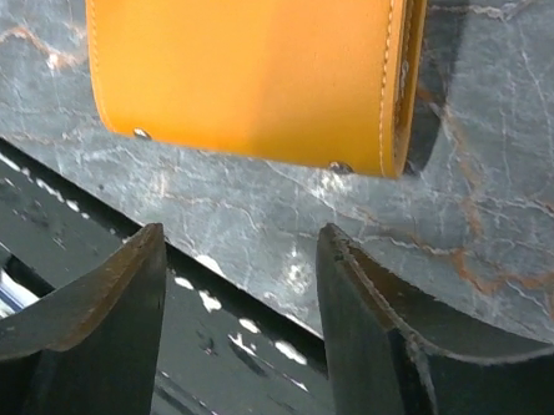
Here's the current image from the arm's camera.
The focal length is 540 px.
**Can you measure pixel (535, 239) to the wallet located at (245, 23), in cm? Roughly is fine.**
Around 9 cm

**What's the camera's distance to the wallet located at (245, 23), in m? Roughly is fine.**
Around 0.14 m

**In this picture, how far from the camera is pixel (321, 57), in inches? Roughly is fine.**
Around 5 in

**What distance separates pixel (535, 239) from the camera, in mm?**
Around 140 mm

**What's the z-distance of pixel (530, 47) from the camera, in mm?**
Around 135 mm

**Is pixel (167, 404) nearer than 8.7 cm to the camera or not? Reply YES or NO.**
NO

